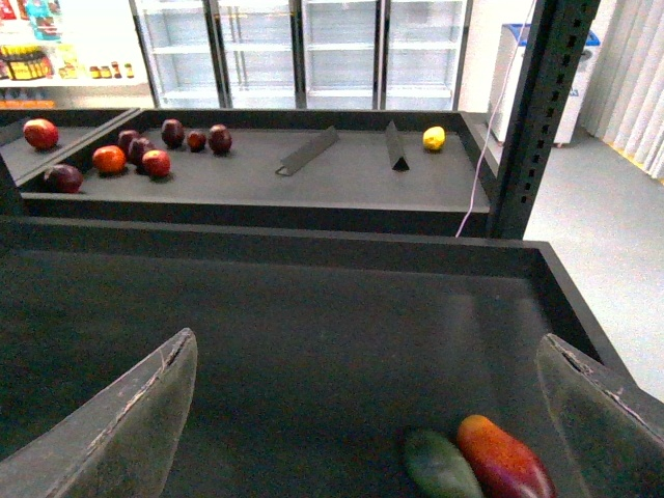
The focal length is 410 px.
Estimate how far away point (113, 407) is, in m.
0.07
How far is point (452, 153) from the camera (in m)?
1.33
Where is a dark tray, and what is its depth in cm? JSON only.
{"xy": [342, 341], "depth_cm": 65.7}
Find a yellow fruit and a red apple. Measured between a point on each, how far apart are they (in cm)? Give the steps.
Yellow fruit: pixel (434, 135), depth ≈ 133.5 cm
Red apple: pixel (39, 132), depth ≈ 138.8 cm
Offset in the image plane ≈ 132.2 cm
Depth offset = 138.8 - 133.5 = 5.3 cm
Distance = √(offset in the image plane² + depth offset²) = √(132.2² + 5.3²) = 132.3 cm
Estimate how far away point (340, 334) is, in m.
0.67
